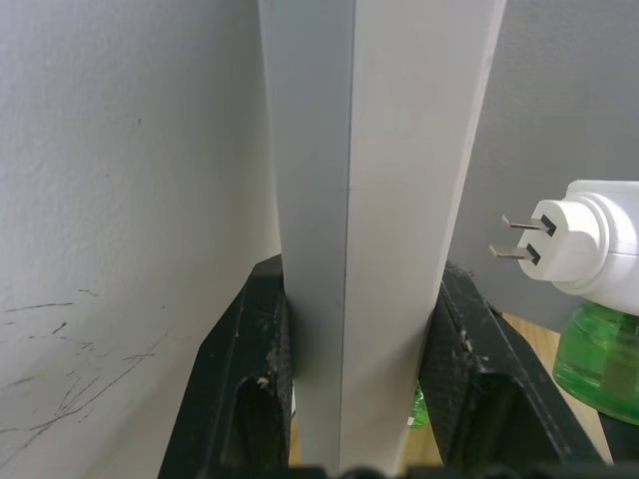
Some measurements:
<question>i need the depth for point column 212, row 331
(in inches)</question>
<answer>~2.7 inches</answer>
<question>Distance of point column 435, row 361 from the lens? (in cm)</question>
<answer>~7.2 centimeters</answer>
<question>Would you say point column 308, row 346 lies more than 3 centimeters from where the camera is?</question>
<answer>Yes</answer>
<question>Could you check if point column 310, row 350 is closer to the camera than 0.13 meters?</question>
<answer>Yes</answer>
